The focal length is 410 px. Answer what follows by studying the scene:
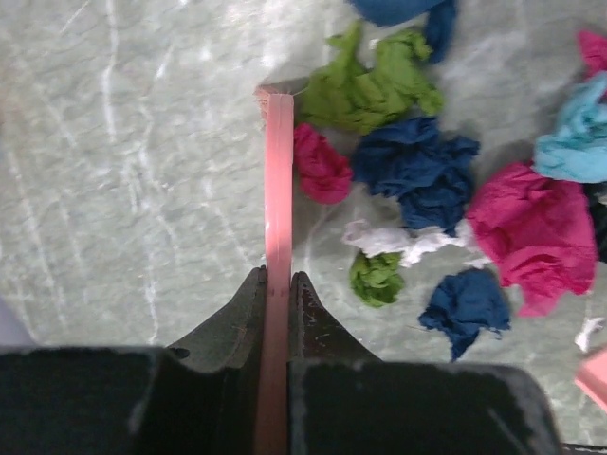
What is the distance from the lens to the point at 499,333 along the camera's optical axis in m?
0.278

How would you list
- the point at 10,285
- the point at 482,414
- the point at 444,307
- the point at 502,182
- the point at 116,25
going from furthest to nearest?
1. the point at 10,285
2. the point at 444,307
3. the point at 116,25
4. the point at 502,182
5. the point at 482,414

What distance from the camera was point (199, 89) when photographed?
0.238m

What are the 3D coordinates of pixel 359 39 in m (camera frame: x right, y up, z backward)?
(0.028, 0.093, -0.203)

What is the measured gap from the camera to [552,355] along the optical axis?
0.278m

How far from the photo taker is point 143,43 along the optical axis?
0.757 feet

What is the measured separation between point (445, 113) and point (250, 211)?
0.442 feet

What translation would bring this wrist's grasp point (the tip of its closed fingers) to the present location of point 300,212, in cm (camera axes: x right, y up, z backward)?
(0.5, 2.8, -11.7)

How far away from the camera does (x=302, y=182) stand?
0.237 m

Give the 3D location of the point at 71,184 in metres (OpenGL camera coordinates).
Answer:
(-0.172, 0.032, -0.301)

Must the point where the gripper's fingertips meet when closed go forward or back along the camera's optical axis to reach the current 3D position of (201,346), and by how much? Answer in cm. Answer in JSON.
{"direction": "back", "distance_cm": 7.0}

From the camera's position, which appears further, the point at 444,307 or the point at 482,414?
the point at 444,307

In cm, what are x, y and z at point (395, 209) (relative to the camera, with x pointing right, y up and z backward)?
(5.6, 1.1, -24.9)

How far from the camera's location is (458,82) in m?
0.203

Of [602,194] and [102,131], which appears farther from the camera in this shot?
[102,131]

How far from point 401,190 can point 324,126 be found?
0.055 meters

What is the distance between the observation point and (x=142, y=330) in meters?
0.376

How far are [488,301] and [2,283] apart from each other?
43.2cm

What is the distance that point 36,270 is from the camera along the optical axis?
0.368 m

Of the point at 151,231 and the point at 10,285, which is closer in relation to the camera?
the point at 151,231

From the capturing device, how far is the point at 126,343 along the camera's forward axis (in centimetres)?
39.5

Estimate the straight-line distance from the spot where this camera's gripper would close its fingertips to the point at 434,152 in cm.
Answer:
11.3

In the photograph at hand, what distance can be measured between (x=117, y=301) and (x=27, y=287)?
0.099m

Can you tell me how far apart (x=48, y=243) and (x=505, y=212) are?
0.347 metres

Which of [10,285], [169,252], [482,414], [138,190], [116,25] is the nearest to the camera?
[482,414]

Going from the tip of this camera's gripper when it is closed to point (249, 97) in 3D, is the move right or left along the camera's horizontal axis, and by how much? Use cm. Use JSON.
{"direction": "left", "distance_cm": 2.3}
